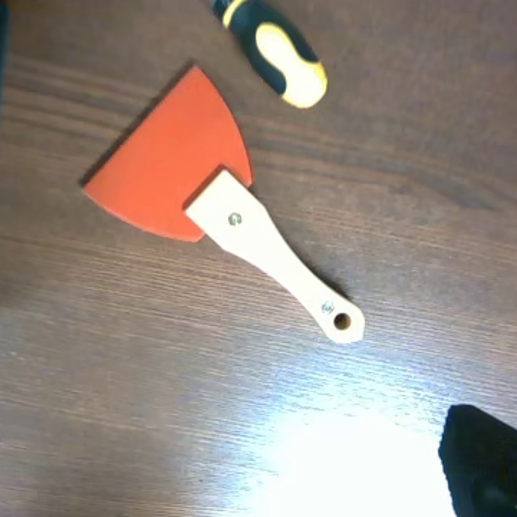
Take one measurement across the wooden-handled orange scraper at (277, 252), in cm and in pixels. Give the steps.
True size ~ 17.9 cm
Edges: (137, 126), (362, 329)
Size in the image = sqrt((362 - 137)**2 + (329 - 126)**2) = 303 px
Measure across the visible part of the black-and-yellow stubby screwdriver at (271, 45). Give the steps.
True size ~ 2.9 cm
Edges: (250, 60), (296, 28)
Size in the image = sqrt((296 - 250)**2 + (60 - 28)**2) = 56 px
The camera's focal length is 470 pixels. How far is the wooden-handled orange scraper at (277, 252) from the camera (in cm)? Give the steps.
Distance from the camera = focal length * true size / size in the image = 470 * 17.9 / 303 = 27.8 cm
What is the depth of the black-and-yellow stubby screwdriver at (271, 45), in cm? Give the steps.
Distance from the camera = focal length * true size / size in the image = 470 * 2.9 / 56 = 24.3 cm
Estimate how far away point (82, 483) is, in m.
0.30
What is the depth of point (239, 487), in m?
0.31
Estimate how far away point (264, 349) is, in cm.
29.7
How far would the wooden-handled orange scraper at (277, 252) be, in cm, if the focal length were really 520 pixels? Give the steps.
Distance from the camera = focal length * true size / size in the image = 520 * 17.9 / 303 = 30.7 cm
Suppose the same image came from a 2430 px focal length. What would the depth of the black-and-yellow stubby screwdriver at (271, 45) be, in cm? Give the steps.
Distance from the camera = focal length * true size / size in the image = 2430 * 2.9 / 56 = 125.8 cm
